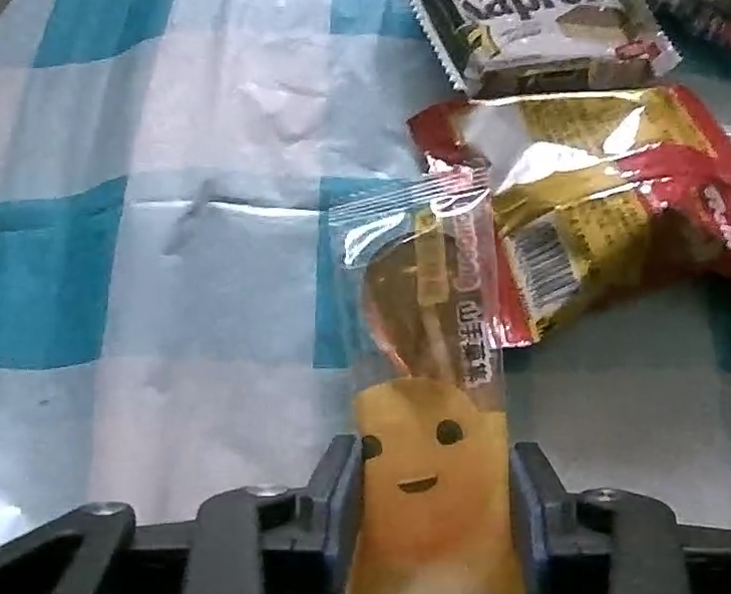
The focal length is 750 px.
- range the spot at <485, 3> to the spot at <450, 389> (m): 0.132
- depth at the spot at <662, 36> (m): 0.228
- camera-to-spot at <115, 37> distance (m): 0.239
